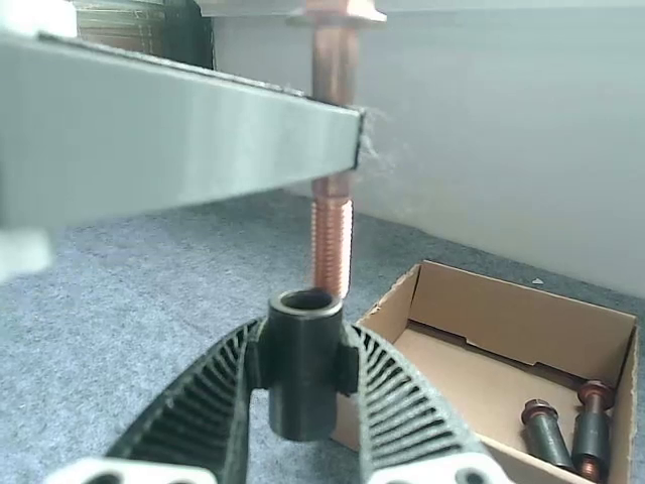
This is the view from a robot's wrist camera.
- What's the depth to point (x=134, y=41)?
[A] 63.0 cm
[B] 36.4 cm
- A
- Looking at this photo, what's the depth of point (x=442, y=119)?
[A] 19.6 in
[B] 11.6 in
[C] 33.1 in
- A
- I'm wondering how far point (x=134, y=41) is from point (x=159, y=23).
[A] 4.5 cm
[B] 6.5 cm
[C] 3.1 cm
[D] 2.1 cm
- A
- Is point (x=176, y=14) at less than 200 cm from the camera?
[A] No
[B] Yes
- B
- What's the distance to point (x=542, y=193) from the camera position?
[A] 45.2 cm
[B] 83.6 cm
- A
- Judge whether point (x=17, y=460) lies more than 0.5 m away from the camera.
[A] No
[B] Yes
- A
